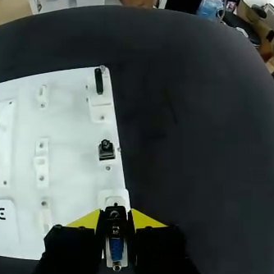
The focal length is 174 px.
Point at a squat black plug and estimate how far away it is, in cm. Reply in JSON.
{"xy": [107, 149], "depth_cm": 18.2}
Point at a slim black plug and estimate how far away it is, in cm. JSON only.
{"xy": [100, 81], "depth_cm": 18.2}
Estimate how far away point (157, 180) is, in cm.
20.1
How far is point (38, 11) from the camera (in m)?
0.964
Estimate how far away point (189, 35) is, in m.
0.295
